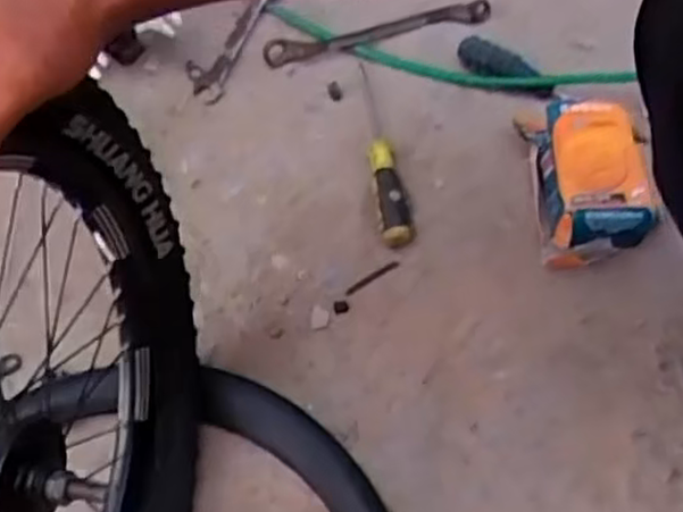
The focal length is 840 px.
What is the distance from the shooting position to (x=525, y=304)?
71.6cm

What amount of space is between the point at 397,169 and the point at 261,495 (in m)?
0.32

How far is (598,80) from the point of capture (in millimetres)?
779

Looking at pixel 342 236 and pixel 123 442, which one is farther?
pixel 342 236

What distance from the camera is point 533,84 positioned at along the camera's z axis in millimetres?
802

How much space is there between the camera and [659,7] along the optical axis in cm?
40.4

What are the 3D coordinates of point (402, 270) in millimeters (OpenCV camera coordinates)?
(54, 13, 744)

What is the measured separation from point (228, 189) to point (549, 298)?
0.31 m

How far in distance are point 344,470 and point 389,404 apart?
6.6 centimetres

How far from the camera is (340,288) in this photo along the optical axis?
0.73 meters

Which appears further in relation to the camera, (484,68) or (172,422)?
(484,68)

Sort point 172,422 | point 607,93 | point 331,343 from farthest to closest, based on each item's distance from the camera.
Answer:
point 607,93, point 331,343, point 172,422

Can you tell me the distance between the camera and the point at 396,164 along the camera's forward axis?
778 mm

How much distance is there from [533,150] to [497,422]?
0.24 metres

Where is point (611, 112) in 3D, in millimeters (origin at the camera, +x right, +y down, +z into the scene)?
(231, -122, 725)

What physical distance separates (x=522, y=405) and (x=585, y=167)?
201mm

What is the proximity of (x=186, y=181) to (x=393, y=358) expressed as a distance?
10.10 inches

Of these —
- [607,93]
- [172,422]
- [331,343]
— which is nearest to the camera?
[172,422]

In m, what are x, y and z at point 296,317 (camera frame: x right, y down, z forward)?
(-0.040, 0.054, 0.727)

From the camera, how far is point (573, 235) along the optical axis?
26.72 inches

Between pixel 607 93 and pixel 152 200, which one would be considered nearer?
pixel 152 200

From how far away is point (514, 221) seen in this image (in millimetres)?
756

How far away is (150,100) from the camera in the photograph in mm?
820
